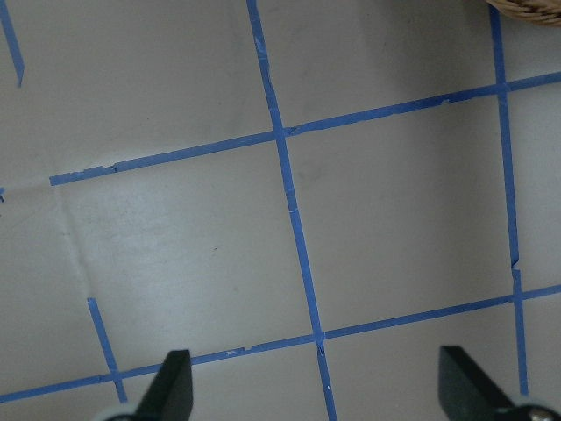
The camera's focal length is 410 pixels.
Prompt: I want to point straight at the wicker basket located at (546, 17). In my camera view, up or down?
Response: Looks like up.

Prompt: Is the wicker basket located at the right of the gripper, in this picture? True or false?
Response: true

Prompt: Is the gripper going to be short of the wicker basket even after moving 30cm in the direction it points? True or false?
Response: false

